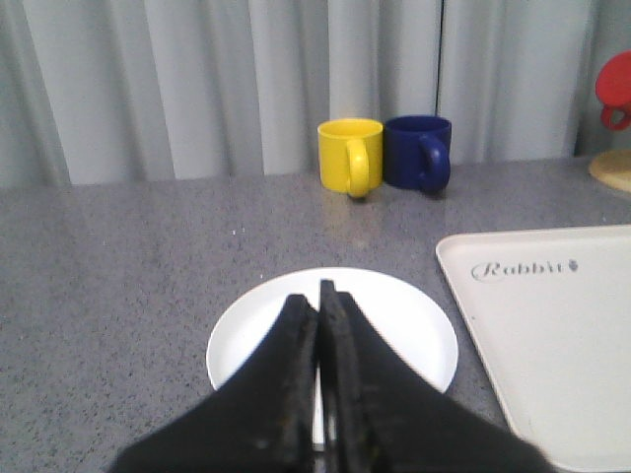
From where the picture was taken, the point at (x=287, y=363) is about 8 cm away.
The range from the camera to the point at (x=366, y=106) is 70 cm.
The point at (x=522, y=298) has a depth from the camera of 42 cm.
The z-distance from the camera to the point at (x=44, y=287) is 49 cm.
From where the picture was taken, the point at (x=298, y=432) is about 7 cm away.
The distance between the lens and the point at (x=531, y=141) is 71 cm.
